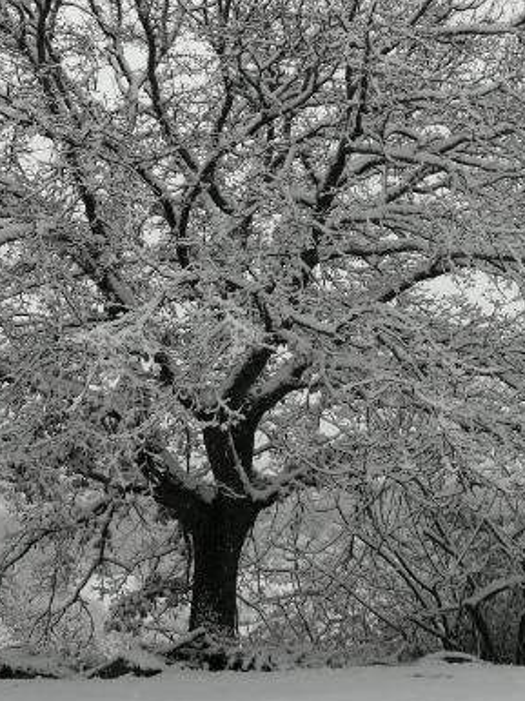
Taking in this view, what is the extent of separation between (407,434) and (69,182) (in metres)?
3.63

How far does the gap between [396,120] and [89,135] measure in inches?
108

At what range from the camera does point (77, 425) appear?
875 cm

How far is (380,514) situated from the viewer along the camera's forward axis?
37.5 feet

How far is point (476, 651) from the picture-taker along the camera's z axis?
38.9 ft

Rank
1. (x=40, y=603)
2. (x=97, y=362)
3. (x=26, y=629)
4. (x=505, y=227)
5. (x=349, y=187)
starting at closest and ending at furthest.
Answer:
(x=97, y=362) < (x=505, y=227) < (x=349, y=187) < (x=26, y=629) < (x=40, y=603)

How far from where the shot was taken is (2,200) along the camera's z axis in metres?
9.21

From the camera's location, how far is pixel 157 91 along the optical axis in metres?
9.48

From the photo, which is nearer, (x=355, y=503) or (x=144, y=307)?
(x=144, y=307)

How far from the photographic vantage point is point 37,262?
29.2ft

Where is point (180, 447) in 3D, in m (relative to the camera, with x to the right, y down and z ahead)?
(-0.79, 0.93, 10.08)

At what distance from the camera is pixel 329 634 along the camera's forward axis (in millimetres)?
13317

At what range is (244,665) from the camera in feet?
33.2

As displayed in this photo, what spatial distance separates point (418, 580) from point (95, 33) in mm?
6835

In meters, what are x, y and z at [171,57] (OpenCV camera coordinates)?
(-0.86, -2.78, 9.68)

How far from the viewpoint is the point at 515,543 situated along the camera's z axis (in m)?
11.2

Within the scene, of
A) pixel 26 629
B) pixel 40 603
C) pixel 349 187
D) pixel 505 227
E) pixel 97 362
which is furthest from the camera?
pixel 40 603

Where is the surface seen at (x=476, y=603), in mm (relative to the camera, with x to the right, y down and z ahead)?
(2304, 2720, 11580)

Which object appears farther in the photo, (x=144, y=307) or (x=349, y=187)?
(x=349, y=187)

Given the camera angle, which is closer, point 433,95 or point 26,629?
point 433,95

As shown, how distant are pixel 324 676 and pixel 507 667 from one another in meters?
1.71

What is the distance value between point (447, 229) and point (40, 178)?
360 centimetres

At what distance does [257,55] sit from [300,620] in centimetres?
707
